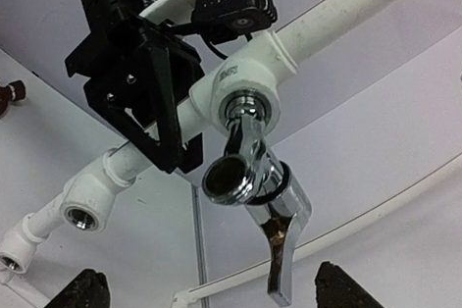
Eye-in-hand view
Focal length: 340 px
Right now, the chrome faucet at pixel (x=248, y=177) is 4.0cm from the gripper tips.
